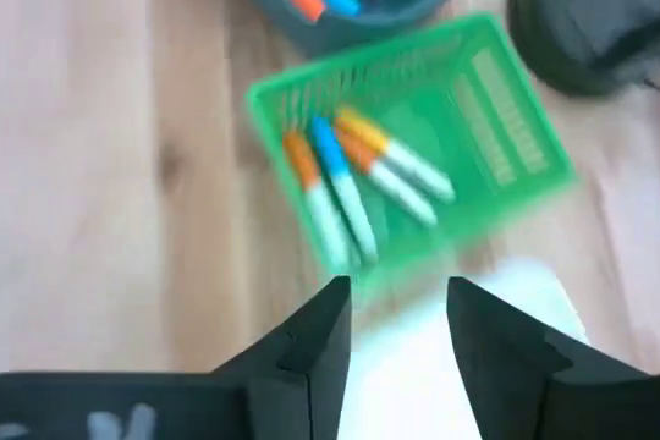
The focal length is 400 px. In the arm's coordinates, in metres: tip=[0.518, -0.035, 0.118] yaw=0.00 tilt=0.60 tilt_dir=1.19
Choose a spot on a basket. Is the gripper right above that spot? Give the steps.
Basket: pixel (433, 135)
Going straight down, the gripper lands at: (326, 294)
Gap right in the image ≈ 0.070 m
Gap up in the image ≈ 0.105 m
Image right, in the arm's axes = (cos(yaw), sin(yaw)) = (cos(0.00), sin(0.00)) = (1.000, 0.000)
Image up, in the arm's axes = (-sin(yaw), cos(yaw)) = (0.000, 1.000)
Move = gap right × image right + gap up × image up = 0.070 × (1.000, 0.000) + 0.105 × (0.000, 1.000) = (0.070, 0.105) m
Goal = tip + move = (0.518, -0.035) + (0.070, 0.105) = (0.588, 0.070) m
Length of the move = √(0.070² + 0.105²) = 0.126 m
Lined up (within 0.02 m)? 0.126 ≥ 0.02, so no
